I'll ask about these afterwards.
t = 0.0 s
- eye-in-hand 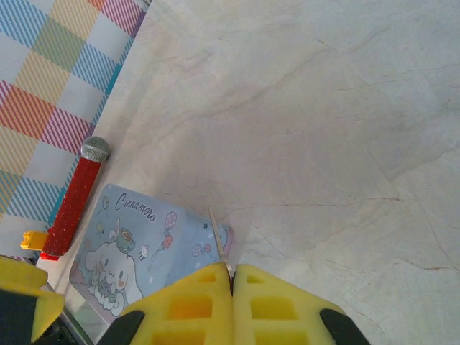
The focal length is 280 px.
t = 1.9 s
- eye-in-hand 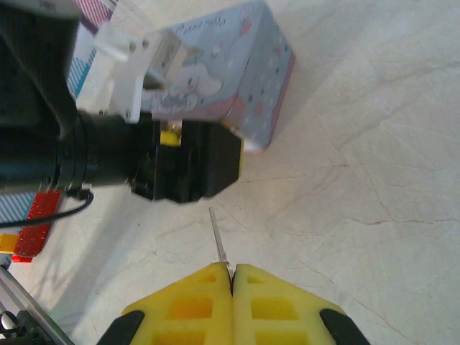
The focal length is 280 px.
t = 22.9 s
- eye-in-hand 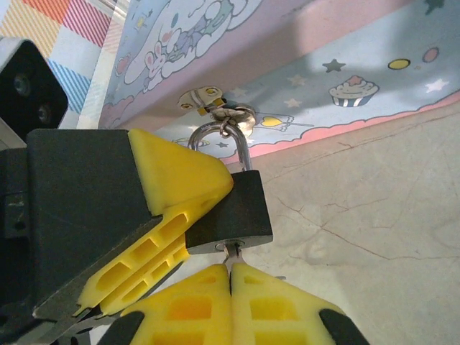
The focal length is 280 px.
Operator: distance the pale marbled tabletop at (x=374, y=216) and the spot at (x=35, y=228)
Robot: 119 millimetres
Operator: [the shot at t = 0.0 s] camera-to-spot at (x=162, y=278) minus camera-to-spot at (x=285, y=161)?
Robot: -52 millimetres
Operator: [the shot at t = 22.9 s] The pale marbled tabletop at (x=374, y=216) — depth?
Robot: 116 millimetres
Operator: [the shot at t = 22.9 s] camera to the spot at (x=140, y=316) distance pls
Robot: 63 millimetres
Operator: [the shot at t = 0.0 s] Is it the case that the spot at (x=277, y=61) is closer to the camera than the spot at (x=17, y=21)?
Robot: yes
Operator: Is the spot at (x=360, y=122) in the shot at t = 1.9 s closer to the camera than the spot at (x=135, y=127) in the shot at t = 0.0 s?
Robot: yes
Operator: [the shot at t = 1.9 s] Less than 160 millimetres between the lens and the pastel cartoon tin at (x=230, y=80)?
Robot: no
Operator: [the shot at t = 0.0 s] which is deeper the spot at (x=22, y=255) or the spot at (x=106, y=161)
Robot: the spot at (x=22, y=255)
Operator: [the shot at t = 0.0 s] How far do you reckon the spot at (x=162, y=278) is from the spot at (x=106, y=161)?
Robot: 374 millimetres
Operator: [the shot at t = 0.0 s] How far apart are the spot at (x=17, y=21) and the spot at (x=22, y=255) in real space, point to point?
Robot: 505 millimetres
